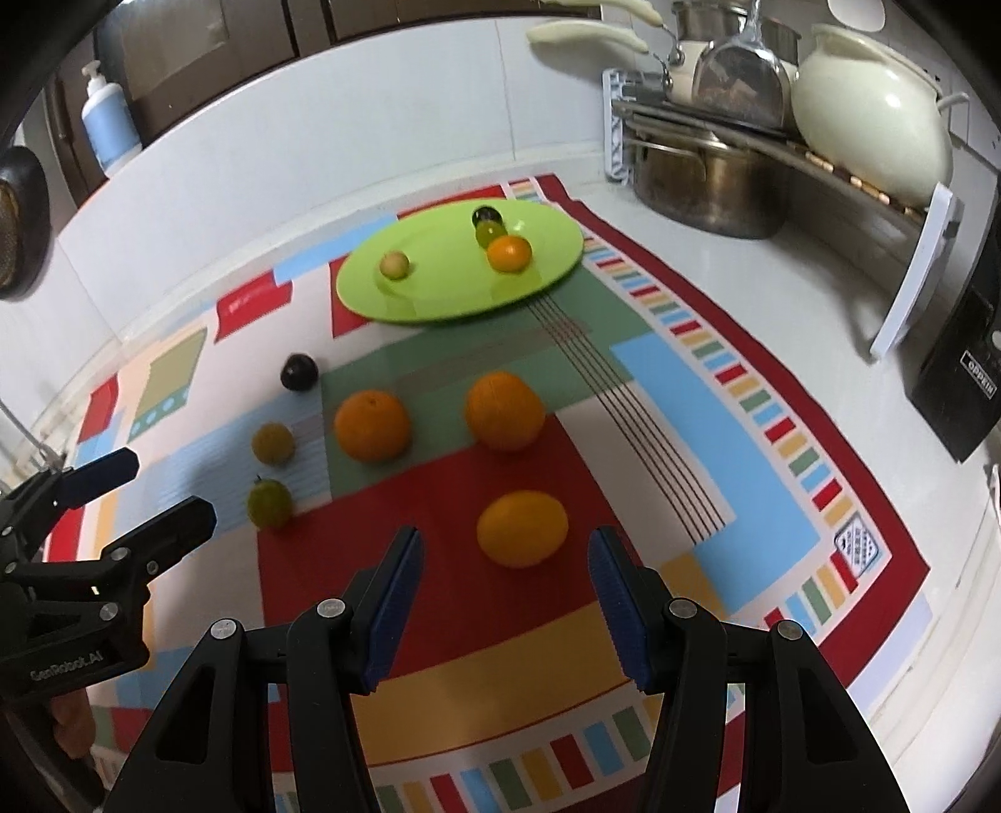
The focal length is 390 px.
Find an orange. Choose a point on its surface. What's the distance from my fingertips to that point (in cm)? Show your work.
Where the fingertips would meet: pixel (509, 535), depth ≈ 12.9 cm
Orange: pixel (370, 421), depth ≈ 18.6 cm
Ahead = object depth - fingertip depth = 18.6 - 12.9 = 5.7 cm
Right of the fingertips ≈ -6.9 cm
Down from the fingertips ≈ -4.0 cm
Total distance = sqrt(ahead^2 + right^2 + down^2) = sqrt(5.7^2 + (-6.9)^2 + (-4.0)^2) = 9.8 cm
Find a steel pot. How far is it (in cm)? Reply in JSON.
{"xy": [700, 182], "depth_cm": 29.3}
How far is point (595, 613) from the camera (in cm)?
14.9
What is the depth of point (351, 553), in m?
0.177
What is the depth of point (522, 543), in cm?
14.9
